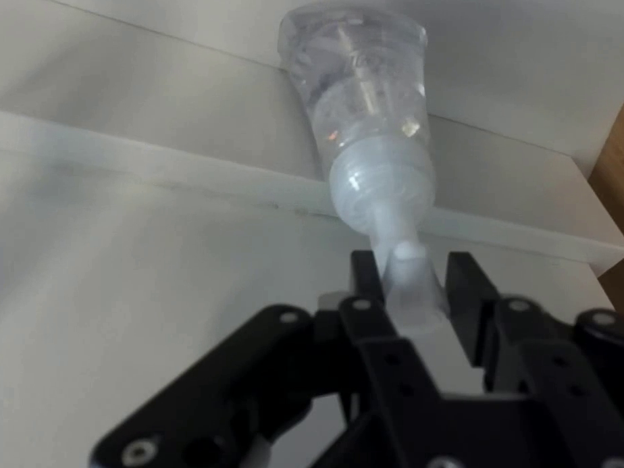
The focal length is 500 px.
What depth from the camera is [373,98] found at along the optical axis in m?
0.21

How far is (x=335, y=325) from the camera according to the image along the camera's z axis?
127mm

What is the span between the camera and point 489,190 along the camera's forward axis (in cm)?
33.3

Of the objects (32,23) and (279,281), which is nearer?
(279,281)

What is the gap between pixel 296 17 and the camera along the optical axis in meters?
0.27

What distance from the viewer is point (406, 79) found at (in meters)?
0.23

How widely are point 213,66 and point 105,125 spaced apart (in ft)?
0.29

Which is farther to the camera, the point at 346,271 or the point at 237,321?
the point at 346,271

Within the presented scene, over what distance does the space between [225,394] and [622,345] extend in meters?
0.09

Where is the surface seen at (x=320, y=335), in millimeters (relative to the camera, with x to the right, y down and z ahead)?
(2, 25, 123)

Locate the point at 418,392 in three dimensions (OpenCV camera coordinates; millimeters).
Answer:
(19, 28, 88)

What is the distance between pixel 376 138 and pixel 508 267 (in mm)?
169

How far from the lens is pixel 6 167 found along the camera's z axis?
22.3 cm

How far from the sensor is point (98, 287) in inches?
7.96

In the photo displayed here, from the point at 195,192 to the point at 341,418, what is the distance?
0.13 m

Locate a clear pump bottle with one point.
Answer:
[367,89]

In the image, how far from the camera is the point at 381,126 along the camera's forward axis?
0.20 metres

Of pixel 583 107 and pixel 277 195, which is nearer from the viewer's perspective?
pixel 277 195
